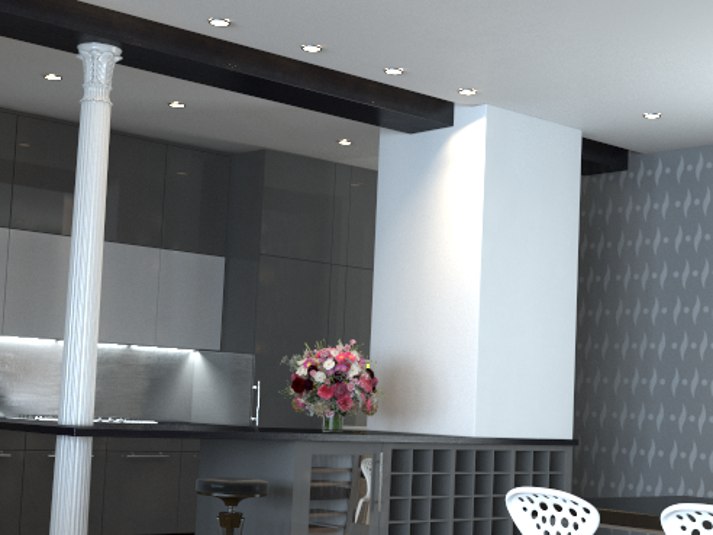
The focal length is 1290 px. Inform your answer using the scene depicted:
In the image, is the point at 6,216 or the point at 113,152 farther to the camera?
the point at 113,152

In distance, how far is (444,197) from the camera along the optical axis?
8196 millimetres

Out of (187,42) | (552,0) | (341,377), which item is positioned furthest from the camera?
(341,377)

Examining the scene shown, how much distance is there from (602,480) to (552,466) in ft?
3.12

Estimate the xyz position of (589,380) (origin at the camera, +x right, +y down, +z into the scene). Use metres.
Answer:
(1.72, 0.84, 9.45)

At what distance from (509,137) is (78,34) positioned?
2880 millimetres

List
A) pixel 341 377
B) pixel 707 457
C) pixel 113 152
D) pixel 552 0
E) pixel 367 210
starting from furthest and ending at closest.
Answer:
1. pixel 367 210
2. pixel 113 152
3. pixel 707 457
4. pixel 341 377
5. pixel 552 0

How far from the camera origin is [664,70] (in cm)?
703

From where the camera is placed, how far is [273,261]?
9683 millimetres

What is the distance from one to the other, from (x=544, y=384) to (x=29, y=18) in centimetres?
393

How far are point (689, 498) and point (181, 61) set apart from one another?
11.3 ft

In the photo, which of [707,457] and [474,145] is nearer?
[474,145]

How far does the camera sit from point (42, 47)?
23.5 ft

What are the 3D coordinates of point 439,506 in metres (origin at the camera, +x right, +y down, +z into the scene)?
(0.50, 1.45, 7.74)

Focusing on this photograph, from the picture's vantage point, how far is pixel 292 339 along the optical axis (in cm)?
976

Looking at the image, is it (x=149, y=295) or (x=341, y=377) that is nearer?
(x=341, y=377)

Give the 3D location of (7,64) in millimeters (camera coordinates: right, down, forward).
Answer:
(-2042, -1188, 7598)

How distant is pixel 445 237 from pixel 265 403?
88.4 inches

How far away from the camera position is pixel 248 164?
387 inches

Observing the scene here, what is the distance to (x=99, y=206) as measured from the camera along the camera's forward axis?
664 centimetres

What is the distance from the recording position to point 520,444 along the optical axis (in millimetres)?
8046

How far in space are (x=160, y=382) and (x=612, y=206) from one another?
3.67 meters

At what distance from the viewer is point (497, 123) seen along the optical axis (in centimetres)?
806
